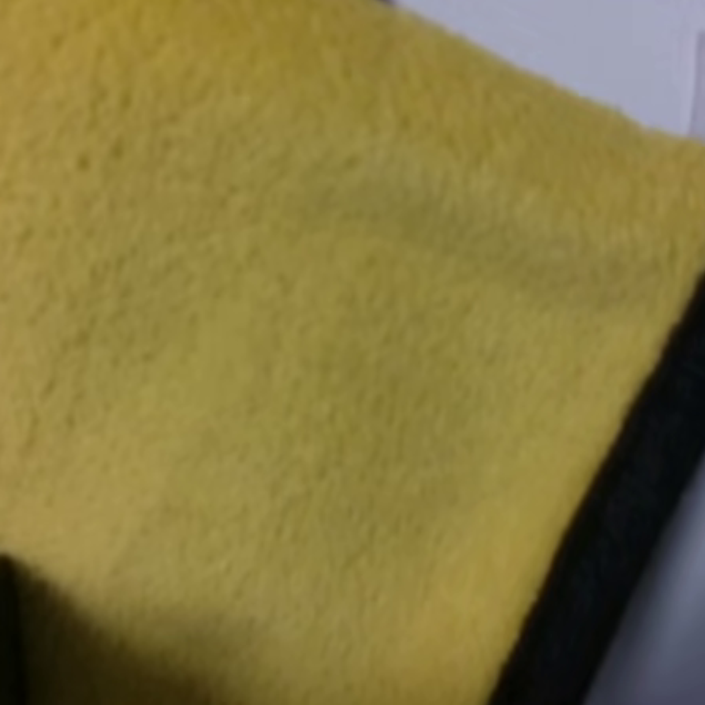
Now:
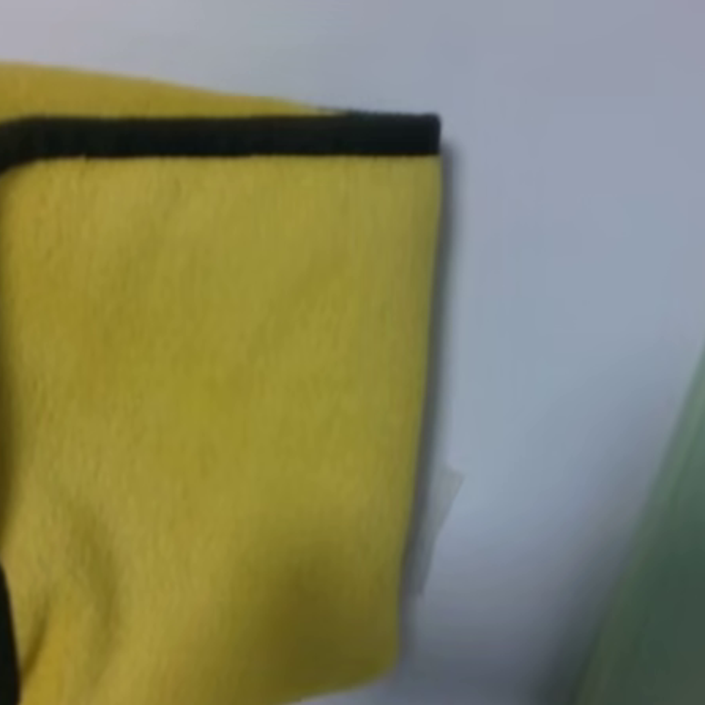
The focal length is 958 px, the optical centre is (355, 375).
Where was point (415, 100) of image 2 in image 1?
out of view
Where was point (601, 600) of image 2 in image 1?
out of view
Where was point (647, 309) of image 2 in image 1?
out of view
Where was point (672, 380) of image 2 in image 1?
out of view
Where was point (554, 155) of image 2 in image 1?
out of view
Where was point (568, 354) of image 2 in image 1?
out of view
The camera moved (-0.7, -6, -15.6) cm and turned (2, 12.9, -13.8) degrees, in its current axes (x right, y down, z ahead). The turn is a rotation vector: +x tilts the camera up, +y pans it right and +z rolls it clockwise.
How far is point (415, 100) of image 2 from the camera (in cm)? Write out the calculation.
In image 1: out of view, so can't triangulate
Depth by eye: about 24.7 cm
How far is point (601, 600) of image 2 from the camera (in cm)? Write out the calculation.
In image 1: out of view, so can't triangulate
Depth by eye: about 28.6 cm
